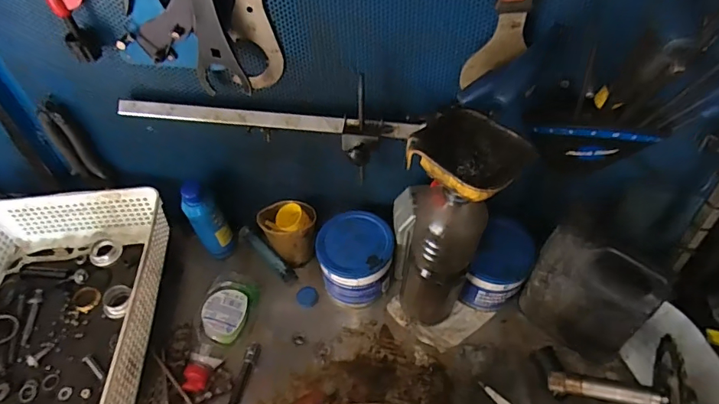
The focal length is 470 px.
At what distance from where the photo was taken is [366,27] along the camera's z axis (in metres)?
0.484

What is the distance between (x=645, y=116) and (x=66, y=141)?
69.1 cm

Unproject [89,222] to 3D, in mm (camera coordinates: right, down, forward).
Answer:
(-403, 30, 696)

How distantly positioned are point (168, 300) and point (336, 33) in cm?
46.6

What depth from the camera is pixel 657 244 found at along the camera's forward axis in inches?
24.68

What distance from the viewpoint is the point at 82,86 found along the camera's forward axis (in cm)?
57.1

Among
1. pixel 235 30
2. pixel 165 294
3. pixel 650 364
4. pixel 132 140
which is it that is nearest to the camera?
pixel 235 30

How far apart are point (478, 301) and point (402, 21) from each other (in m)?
0.373

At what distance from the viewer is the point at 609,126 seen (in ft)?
1.514

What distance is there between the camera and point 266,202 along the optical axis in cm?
68.5

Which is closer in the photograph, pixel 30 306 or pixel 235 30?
pixel 235 30

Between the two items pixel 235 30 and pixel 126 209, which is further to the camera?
pixel 126 209

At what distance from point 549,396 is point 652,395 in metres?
0.111

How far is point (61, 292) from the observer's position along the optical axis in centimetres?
63.3

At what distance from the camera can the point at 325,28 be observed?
0.488 metres

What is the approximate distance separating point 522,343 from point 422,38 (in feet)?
1.354

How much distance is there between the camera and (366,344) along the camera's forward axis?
633 mm

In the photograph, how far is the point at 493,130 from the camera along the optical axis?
44.2cm

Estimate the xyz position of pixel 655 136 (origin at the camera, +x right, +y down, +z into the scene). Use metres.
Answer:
(0.299, -0.066, 0.471)

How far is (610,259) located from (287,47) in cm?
41.9

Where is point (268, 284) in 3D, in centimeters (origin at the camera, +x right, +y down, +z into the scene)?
(-13.8, 12.5, 70.8)

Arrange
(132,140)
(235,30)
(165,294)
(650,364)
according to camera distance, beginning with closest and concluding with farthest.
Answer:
(235,30)
(650,364)
(132,140)
(165,294)

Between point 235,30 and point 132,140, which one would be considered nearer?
point 235,30
